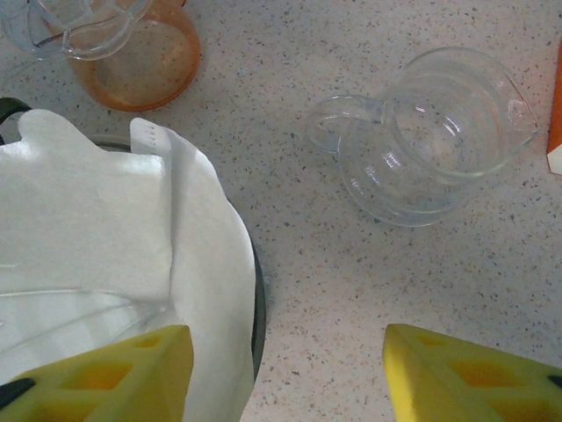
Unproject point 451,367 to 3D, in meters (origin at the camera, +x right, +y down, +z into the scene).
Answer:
(0.034, 0.031, 0.068)

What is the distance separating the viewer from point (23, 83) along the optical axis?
29.2 cm

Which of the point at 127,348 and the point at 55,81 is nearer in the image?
the point at 127,348

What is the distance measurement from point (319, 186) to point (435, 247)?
0.104 metres

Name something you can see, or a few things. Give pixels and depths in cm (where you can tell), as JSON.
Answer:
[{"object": "orange cup", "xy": [137, 58], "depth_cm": 29.6}, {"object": "glass jug", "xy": [430, 141]}]

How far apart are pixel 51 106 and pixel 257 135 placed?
0.582 ft

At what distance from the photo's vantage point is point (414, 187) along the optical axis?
0.915ft

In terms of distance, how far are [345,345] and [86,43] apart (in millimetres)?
261

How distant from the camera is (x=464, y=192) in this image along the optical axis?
0.913 feet

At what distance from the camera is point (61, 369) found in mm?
67

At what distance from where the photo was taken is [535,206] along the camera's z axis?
0.277m

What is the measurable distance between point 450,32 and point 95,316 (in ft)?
1.143

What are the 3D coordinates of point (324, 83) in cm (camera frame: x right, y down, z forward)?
(3.6, -11.3, 29.5)

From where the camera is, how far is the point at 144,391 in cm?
6.4

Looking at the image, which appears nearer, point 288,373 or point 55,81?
point 288,373

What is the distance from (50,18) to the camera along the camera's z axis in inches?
7.77

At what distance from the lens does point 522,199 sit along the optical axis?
10.94 inches

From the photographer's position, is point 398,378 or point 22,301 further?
point 22,301
